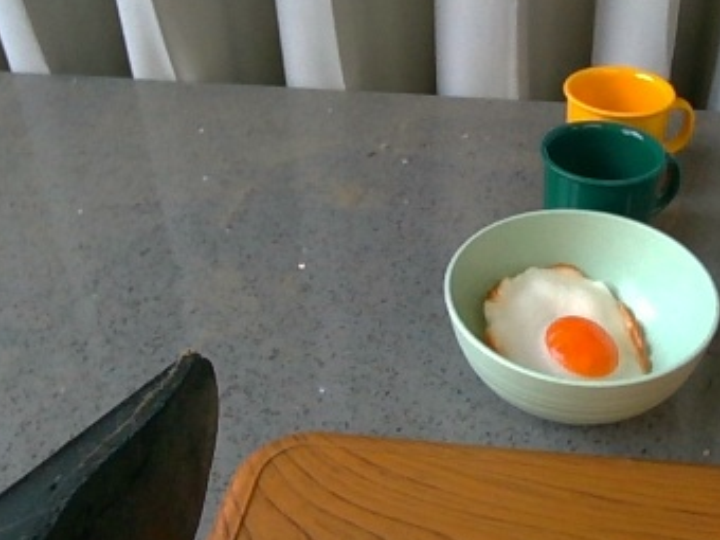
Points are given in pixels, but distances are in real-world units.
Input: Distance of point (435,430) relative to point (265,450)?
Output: 76 mm
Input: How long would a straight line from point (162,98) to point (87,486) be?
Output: 665 mm
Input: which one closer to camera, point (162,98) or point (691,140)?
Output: point (691,140)
